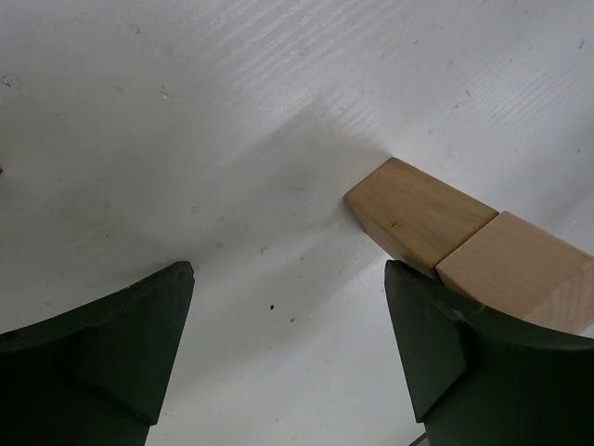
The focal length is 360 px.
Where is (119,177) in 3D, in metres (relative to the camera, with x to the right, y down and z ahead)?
(-0.062, -0.017, 0.124)

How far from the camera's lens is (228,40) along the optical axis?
4.59 inches

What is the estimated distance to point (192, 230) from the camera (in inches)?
5.64

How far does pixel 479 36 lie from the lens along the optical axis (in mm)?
151

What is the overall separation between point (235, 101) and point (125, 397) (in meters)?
0.097

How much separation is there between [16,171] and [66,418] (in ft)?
0.261

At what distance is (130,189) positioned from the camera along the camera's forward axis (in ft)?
0.416

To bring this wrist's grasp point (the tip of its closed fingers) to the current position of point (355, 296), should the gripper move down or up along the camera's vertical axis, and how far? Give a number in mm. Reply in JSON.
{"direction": "down", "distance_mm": 21}

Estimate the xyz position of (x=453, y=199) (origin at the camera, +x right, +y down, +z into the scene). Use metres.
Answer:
(0.054, -0.010, 0.127)

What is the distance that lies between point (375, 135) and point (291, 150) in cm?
3.8

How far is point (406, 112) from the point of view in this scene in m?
0.155

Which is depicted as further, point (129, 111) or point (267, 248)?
point (267, 248)

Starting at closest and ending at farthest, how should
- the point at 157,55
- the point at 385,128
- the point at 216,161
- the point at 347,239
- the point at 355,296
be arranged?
1. the point at 157,55
2. the point at 216,161
3. the point at 385,128
4. the point at 347,239
5. the point at 355,296

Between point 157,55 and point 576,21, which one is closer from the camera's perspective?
point 157,55

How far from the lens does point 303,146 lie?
0.144 meters

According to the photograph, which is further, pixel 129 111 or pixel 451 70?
pixel 451 70

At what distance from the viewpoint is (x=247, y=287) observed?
0.548 ft

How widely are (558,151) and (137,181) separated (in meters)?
0.221

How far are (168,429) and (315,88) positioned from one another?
0.186 meters

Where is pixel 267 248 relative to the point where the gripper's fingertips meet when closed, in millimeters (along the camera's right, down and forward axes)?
(-8, -7, 11)

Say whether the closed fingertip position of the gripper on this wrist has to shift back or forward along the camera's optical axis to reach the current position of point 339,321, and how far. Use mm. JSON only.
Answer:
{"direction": "forward", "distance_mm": 53}

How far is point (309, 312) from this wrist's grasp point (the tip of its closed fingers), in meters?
0.051

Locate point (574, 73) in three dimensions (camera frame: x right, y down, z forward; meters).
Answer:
(0.139, -0.078, 0.181)

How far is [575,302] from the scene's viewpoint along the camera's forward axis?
0.313ft

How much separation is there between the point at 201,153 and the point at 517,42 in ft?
0.479

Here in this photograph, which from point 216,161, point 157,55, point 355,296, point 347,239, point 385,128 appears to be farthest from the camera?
point 355,296

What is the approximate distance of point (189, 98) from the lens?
0.395 feet
